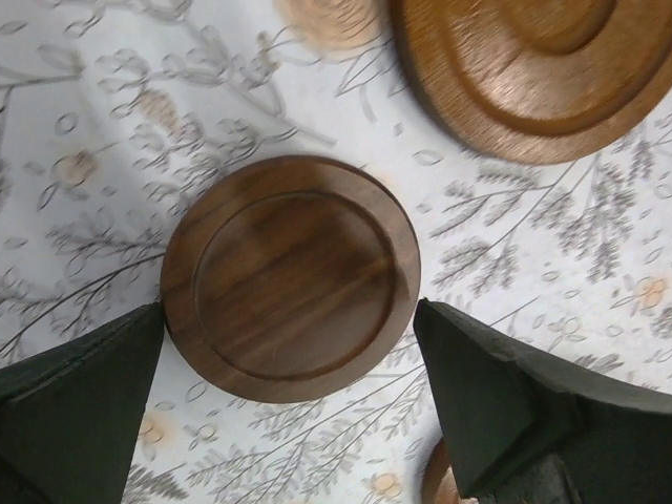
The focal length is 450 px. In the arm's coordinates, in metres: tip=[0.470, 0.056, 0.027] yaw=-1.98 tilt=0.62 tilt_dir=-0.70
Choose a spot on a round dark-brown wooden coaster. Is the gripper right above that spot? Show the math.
Round dark-brown wooden coaster: pixel (292, 267)
Spot straight below the gripper: (290, 308)
Error right in the picture: about 0.000 m
Error up in the picture: about 0.014 m
Picture right, in the arm's axes = (cos(yaw), sin(yaw)) = (cos(-1.98), sin(-1.98)) = (-0.398, -0.917)
Picture up, in the arm's axes = (-sin(yaw), cos(yaw)) = (0.917, -0.398)
Move = error right * picture right + error up * picture up = 0.000 * (-0.398, -0.917) + 0.014 * (0.917, -0.398) = (0.013, -0.006) m
Goal = tip + move = (0.470, 0.056) + (0.013, -0.006) = (0.483, 0.050) m
Distance to move = sqrt(0.013^2 + (-0.006)^2) = 0.014 m
Lined up (within 0.02 m)? 0.014 < 0.02, so yes
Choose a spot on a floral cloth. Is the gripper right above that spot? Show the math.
Floral cloth: pixel (54, 114)
Spot straight below the gripper: (290, 308)
Error right in the picture: about -0.067 m
Error up in the picture: about 0.062 m
Picture right, in the arm's axes = (cos(yaw), sin(yaw)) = (cos(-1.98), sin(-1.98)) = (-0.398, -0.917)
Picture up, in the arm's axes = (-sin(yaw), cos(yaw)) = (0.917, -0.398)
Move = error right * picture right + error up * picture up = -0.067 * (-0.398, -0.917) + 0.062 * (0.917, -0.398) = (0.084, 0.037) m
Goal = tip + move = (0.470, 0.056) + (0.084, 0.037) = (0.554, 0.093) m
Distance to move = sqrt(0.084^2 + 0.037^2) = 0.092 m
Lined up (within 0.02 m)? 0.092 >= 0.02, so no
